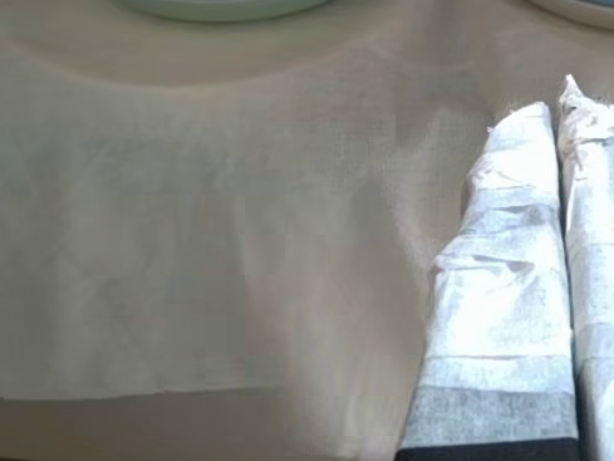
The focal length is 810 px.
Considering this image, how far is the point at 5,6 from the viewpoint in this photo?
1.477 feet

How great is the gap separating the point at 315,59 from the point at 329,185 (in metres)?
0.062

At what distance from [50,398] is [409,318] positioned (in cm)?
29.6

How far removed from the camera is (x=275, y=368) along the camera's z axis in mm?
494

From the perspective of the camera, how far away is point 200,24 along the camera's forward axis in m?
0.428

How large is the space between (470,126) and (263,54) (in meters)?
0.108

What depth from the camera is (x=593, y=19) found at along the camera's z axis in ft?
1.285

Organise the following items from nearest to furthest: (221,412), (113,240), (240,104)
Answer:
(240,104)
(113,240)
(221,412)

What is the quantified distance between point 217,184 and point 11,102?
0.338 feet

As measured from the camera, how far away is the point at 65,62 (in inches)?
16.47

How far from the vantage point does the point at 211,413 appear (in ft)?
2.106

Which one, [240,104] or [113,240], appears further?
[113,240]

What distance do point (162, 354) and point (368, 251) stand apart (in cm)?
17.1

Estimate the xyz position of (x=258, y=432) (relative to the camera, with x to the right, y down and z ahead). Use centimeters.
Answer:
(-3.3, 15.3, 65.3)

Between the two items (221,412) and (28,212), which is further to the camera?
(221,412)

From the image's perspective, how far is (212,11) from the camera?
0.420 metres

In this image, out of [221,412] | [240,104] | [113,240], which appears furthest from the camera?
[221,412]

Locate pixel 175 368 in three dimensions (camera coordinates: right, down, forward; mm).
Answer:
(-77, 84, 535)

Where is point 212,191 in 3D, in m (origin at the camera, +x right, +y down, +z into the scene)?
(-0.044, -0.020, 0.417)

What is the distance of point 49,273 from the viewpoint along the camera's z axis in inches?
19.62

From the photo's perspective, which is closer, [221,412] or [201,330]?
[201,330]

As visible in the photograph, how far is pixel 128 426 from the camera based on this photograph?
681 millimetres

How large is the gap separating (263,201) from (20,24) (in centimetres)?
15.2
